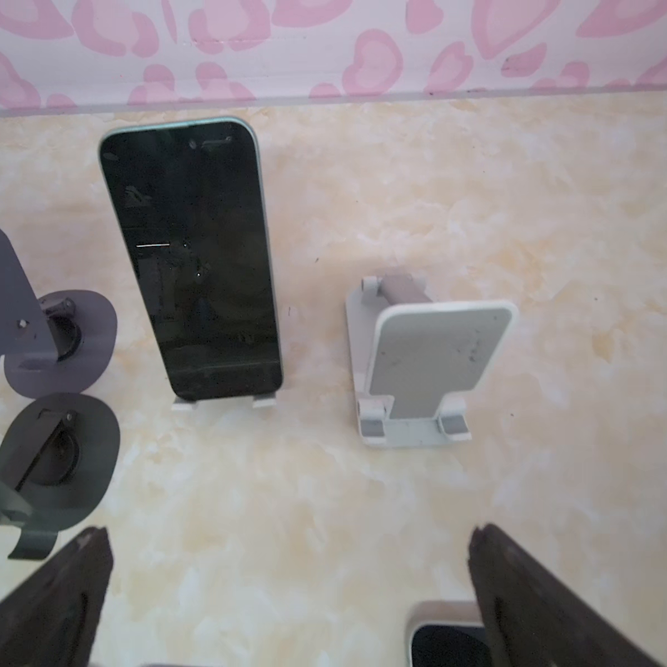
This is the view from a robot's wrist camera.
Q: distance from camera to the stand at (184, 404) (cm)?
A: The stand at (184, 404) sits about 23.7 cm away.
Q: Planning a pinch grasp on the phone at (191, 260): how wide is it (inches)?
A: About 2.8 in, judging by the image.
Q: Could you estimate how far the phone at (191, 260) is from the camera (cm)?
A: 18.9 cm or so.
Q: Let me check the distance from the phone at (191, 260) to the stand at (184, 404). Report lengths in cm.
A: Roughly 9.1 cm in a straight line.
